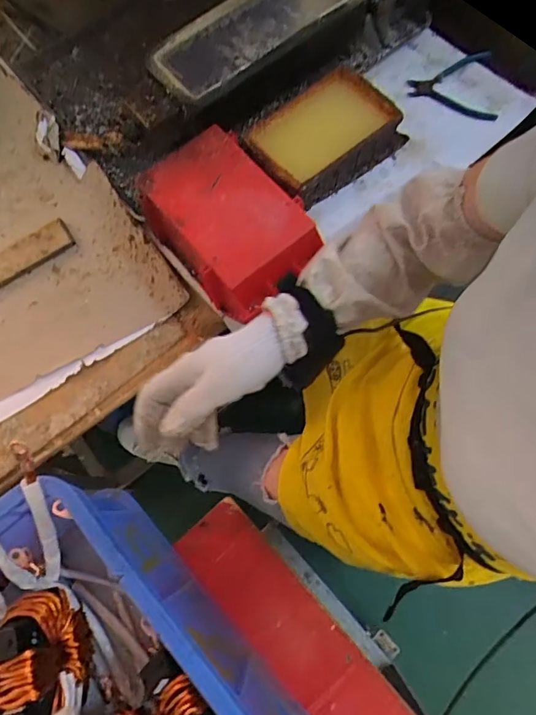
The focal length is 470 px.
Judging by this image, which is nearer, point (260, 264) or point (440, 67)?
point (260, 264)

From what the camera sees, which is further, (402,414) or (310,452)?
(310,452)

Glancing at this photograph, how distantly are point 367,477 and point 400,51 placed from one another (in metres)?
0.696

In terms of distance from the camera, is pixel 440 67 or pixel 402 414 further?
pixel 440 67

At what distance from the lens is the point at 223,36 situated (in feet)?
2.196

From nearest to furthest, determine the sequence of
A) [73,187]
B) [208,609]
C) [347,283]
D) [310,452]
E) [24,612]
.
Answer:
[347,283]
[24,612]
[208,609]
[310,452]
[73,187]

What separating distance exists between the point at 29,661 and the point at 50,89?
863mm

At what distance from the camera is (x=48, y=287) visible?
0.734 metres

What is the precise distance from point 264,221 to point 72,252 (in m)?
0.351

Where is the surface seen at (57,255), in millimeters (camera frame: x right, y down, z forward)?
(-332, -161, 739)

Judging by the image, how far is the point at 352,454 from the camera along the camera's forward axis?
0.583 meters

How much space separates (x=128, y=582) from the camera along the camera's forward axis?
0.456m

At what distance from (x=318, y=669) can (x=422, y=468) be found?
1.060ft

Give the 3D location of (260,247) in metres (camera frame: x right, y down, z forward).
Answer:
(-0.009, -0.133, 0.567)

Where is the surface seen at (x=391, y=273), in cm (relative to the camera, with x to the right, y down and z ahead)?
(11.5, -7.8, 43.4)

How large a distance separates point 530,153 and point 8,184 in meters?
0.781

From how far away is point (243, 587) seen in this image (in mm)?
633

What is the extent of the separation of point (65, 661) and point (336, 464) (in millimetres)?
383

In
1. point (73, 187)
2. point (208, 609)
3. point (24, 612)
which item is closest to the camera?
point (24, 612)

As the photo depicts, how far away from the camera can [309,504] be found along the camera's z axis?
0.628 metres

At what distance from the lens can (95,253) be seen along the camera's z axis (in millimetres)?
742

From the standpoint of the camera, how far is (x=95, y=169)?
72.5 centimetres

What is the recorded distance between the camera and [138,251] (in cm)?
71.8
